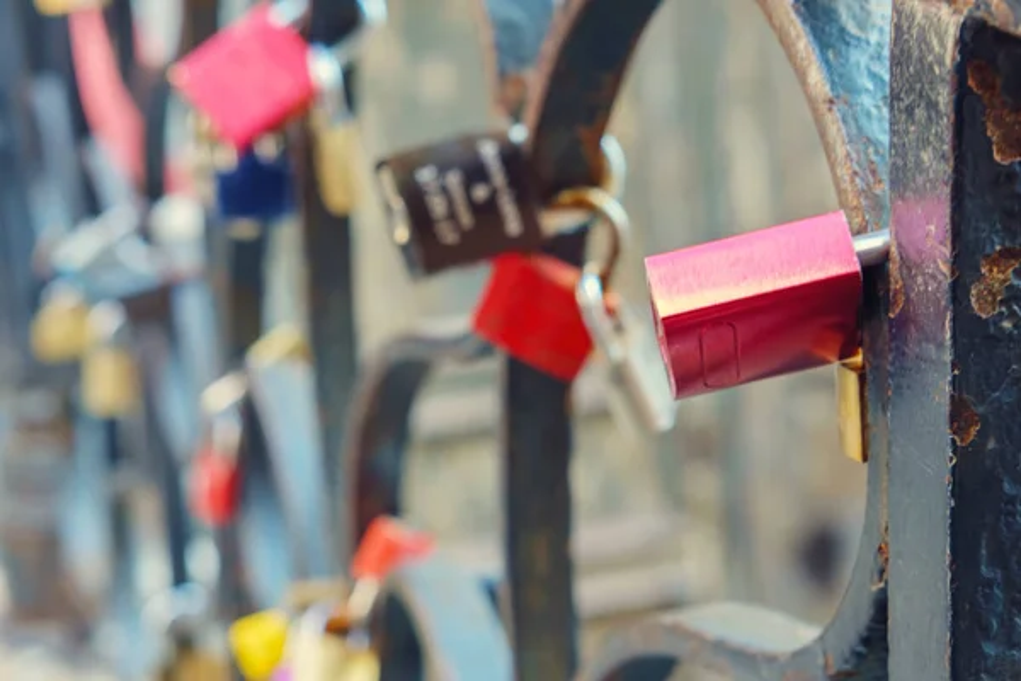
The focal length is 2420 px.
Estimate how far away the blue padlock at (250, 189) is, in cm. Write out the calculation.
Opposite edges: (216, 185), (293, 185)
Actual size: about 2.7 cm
Size in pixels = 293 - 216 = 77 px
Distance from the camera = focal length * actual size / size in pixels = 2420 * 2.7 / 77 = 84.9 cm
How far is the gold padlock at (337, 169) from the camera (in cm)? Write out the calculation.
Opposite edges: (334, 121), (341, 216)
Actual size: about 3.1 cm
Size in pixels = sqrt((341 - 334)^2 + (216 - 121)^2) = 95 px
Distance from the camera = focal length * actual size / size in pixels = 2420 * 3.1 / 95 = 79.0 cm
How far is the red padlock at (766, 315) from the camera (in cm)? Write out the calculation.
Opposite edges: (655, 330), (862, 280)
Actual size: about 4.4 cm
Size in pixels = sqrt((862 - 655)^2 + (330 - 280)^2) = 213 px
Distance from the camera = focal length * actual size / size in pixels = 2420 * 4.4 / 213 = 50.0 cm
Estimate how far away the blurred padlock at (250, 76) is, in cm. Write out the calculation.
Opposite edges: (203, 114), (304, 38)
Actual size: about 4.0 cm
Size in pixels = sqrt((304 - 203)^2 + (114 - 38)^2) = 126 px
Distance from the camera = focal length * actual size / size in pixels = 2420 * 4.0 / 126 = 76.8 cm
